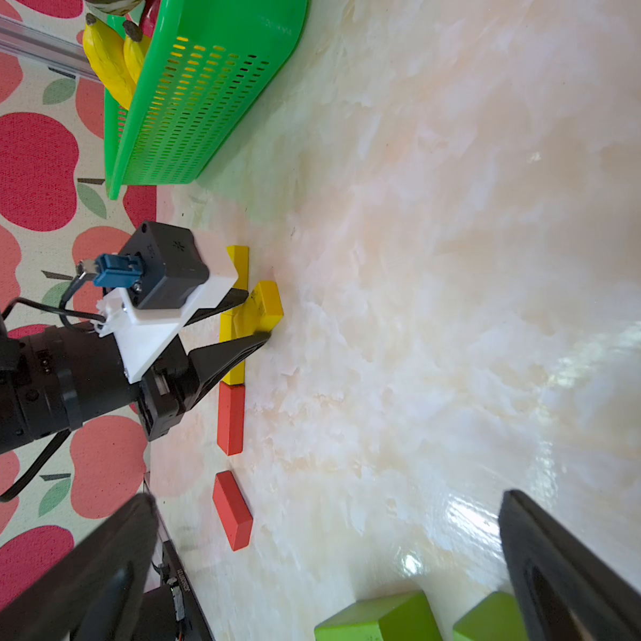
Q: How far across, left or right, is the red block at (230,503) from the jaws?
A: 8.5 centimetres left
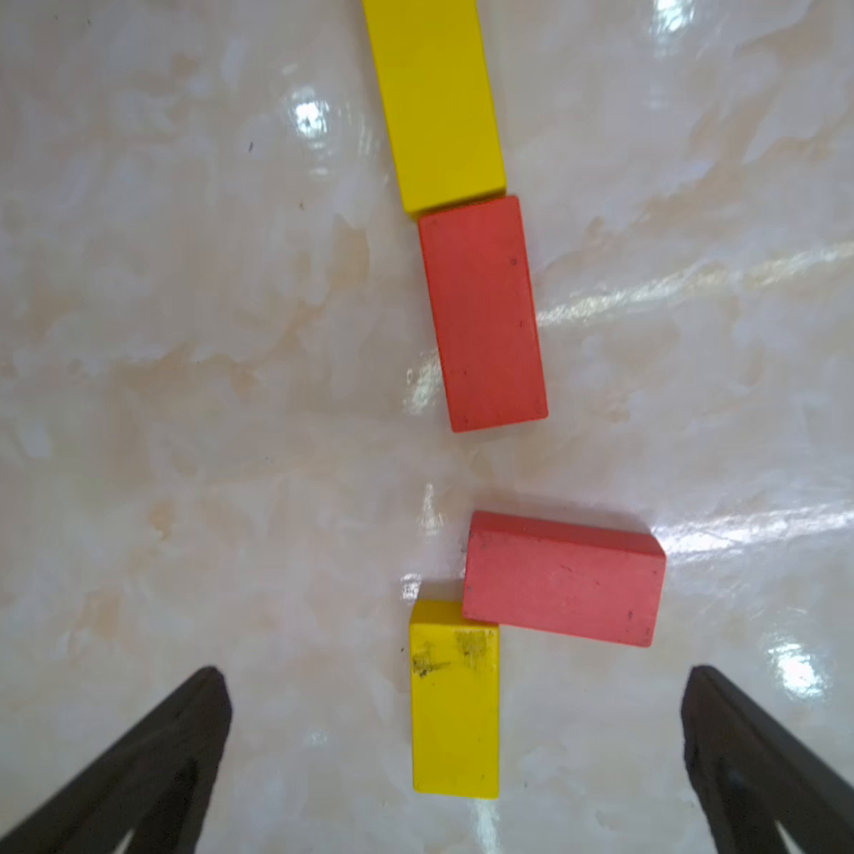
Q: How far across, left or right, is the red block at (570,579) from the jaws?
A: 3.5 centimetres right
